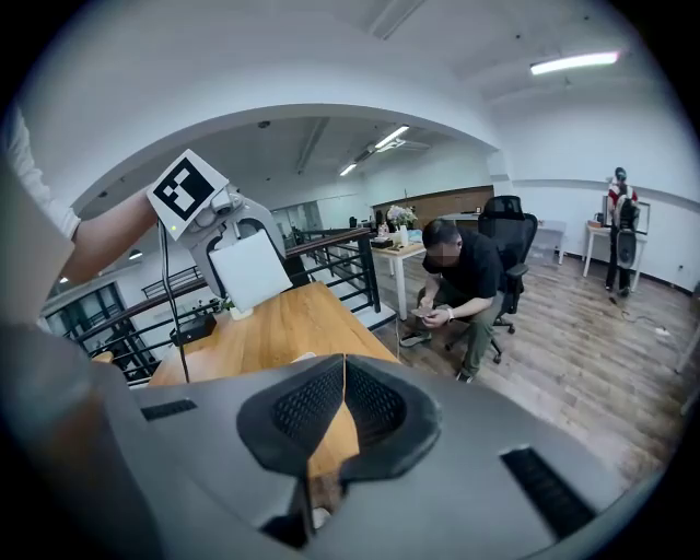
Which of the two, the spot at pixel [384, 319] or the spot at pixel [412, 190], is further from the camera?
the spot at pixel [412, 190]

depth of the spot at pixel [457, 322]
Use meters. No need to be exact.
1.4m

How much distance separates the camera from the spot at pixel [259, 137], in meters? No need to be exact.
3.0m

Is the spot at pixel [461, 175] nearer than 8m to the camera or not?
yes

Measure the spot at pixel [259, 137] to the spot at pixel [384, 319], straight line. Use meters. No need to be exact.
4.7m

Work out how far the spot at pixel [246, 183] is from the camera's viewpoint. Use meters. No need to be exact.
4.9m

